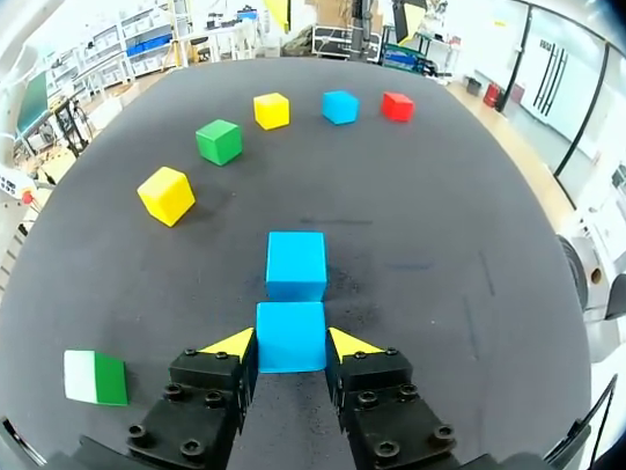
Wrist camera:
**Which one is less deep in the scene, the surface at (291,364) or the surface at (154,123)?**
surface at (291,364)

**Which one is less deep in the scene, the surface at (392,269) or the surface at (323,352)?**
surface at (323,352)

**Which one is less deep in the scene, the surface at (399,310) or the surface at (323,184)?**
surface at (399,310)

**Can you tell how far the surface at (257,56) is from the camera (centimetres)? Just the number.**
302.6

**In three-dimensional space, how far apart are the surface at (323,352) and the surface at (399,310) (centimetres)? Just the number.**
6.9

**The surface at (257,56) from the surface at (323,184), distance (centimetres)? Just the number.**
405.7

